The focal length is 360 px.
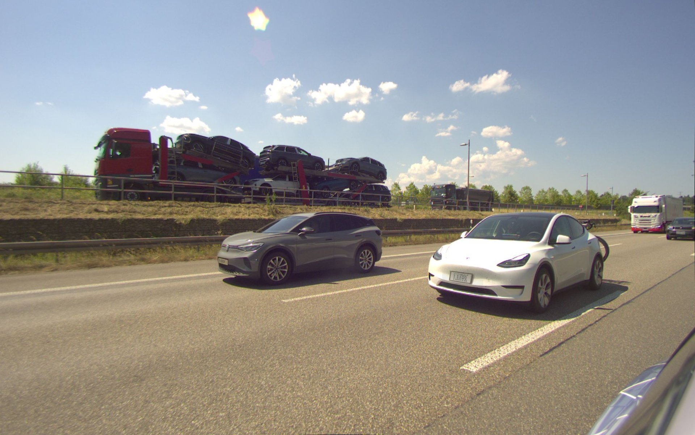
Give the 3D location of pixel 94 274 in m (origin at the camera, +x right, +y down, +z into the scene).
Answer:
(-6.27, 1.47, 9.06)

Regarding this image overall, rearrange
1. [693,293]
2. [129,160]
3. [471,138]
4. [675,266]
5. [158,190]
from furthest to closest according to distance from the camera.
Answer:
[471,138] → [129,160] → [158,190] → [675,266] → [693,293]

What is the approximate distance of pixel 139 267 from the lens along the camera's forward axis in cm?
1023

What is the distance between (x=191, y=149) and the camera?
767 inches

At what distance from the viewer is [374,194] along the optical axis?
28.5 m

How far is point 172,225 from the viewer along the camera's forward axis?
49.3ft

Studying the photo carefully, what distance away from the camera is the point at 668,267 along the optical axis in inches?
416

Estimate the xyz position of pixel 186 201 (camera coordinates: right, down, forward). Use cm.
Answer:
(-735, -55, 1696)

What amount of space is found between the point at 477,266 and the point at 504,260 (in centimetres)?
41

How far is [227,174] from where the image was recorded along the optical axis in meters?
20.5

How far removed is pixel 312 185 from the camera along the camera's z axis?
82.7 feet

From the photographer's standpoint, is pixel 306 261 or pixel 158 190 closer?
pixel 306 261

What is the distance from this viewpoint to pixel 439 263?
6720 millimetres

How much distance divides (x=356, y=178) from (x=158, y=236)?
15.4 m

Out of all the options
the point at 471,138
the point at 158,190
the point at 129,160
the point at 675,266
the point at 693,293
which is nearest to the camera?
the point at 693,293

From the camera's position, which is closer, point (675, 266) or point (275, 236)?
point (275, 236)

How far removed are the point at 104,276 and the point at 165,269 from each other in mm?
1438

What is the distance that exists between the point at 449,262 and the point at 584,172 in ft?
202

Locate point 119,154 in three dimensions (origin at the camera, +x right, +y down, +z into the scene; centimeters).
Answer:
(-1102, -280, 1776)

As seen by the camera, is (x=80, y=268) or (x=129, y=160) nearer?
(x=80, y=268)

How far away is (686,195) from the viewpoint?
43441mm

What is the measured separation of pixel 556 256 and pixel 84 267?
11.6 metres

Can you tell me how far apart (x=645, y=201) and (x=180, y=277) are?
1772 inches
